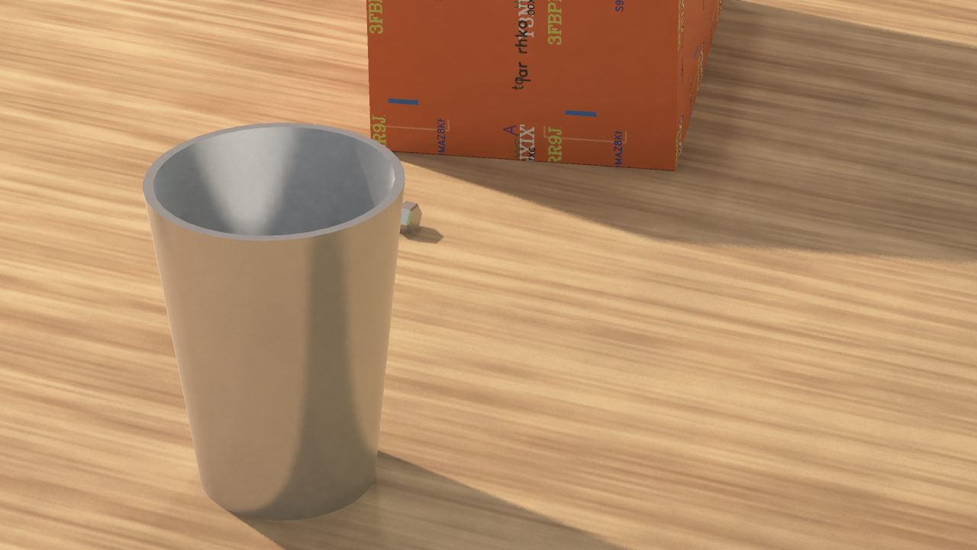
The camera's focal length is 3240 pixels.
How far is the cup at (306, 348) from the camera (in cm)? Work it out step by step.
Actual span ≈ 11.5 cm
Endpoints: (262, 124), (339, 509)
Span in the image = √((339 - 262)² + (509 - 124)²) = 393 px
Depth = focal length · actual span / span in the image = 3240 · 11.5 / 393 = 94.8 cm
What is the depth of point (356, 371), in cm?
92.7
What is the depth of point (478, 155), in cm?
115.2
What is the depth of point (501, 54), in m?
1.132
